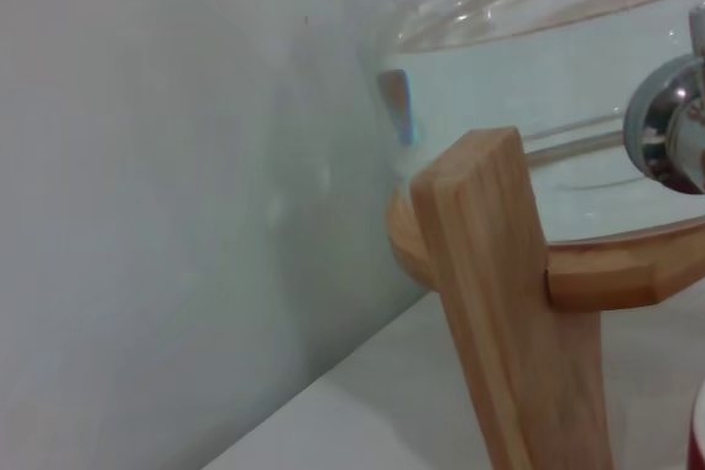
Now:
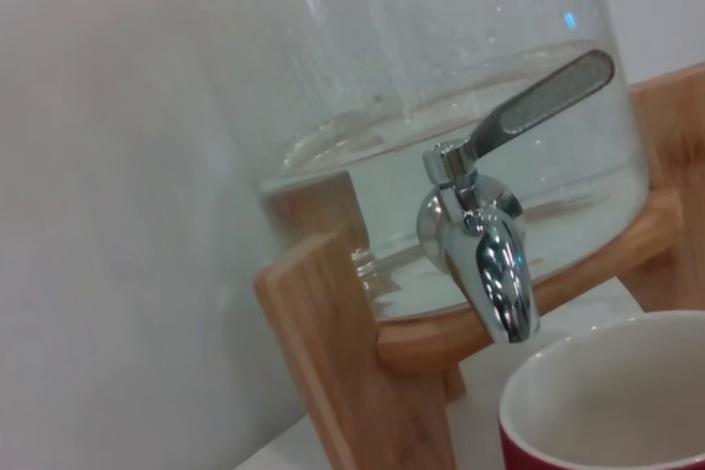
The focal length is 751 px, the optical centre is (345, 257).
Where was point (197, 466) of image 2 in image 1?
[244, 399]
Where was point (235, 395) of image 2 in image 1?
[287, 320]
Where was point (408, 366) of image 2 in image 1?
[590, 304]
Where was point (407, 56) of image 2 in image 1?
out of view
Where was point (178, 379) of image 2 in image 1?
[227, 300]
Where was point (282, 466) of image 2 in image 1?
[344, 403]
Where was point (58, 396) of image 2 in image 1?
[94, 316]
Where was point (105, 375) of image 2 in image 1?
[147, 293]
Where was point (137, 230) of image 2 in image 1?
[186, 122]
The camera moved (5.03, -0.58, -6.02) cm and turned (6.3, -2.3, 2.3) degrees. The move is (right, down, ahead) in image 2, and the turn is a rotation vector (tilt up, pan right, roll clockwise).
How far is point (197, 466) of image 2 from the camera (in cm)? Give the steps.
Same point in image 1: (244, 399)
Lens distortion: small
Corrected for the turn = (244, 399) rotated by (-6.3, 2.3, -2.3) degrees = (280, 489)
Disparity in x = 280 − 197 = 83 px
Pixels from centre = 280 − 345 = -65 px
Depth = (focal length × move right − pixels from centre × move ahead) ÷ disparity = (751 × 5.03 − (-65) × (-6.02)) ÷ 83 = (3777.53 − 391.3) ÷ 83 = 3386.23 ÷ 83 = 40.8 cm
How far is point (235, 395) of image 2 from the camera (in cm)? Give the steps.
Same point in image 1: (287, 320)
Lens distortion: small
Corrected for the turn = (287, 320) rotated by (-6.3, 2.3, -2.3) degrees = (321, 406)
Disparity in x = 321 − 235 = 86 px
Pixels from centre = 321 − 345 = -24 px
Depth = (focal length × move right − pixels from centre × move ahead) ÷ disparity = (751 × 5.03 − (-24) × (-6.02)) ÷ 86 = (3777.53 − 144.48) ÷ 86 = 3633.05 ÷ 86 = 42.2 cm
